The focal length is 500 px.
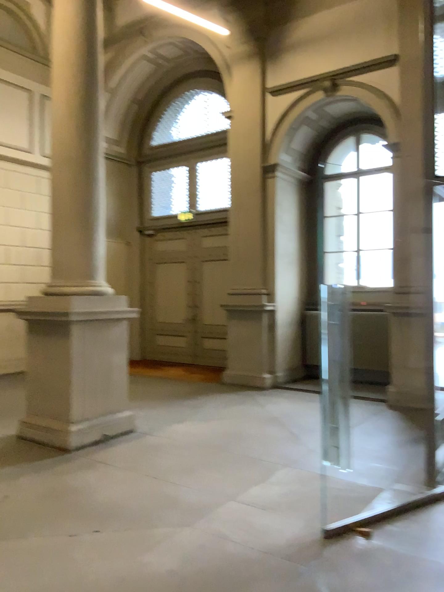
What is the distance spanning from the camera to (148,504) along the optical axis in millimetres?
3430

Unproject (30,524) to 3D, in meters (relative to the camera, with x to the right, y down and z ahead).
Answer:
(-1.22, 1.46, 3.14)

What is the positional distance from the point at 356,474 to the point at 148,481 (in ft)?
5.38

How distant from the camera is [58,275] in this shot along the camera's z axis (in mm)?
4949

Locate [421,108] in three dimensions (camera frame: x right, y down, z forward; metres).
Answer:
(1.50, -1.40, 3.75)

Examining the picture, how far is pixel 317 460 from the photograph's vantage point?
172 inches

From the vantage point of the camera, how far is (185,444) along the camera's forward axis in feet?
15.4

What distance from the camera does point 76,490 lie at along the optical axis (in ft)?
12.1

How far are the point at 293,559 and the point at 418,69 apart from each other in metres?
3.50

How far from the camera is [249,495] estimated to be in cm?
358

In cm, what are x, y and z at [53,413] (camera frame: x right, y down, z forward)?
(-163, 115, 478)

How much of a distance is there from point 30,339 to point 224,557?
3125 mm

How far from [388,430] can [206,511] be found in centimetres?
245

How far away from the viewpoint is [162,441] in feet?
15.7

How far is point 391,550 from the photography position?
284 centimetres

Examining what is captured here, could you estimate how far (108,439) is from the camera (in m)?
4.87
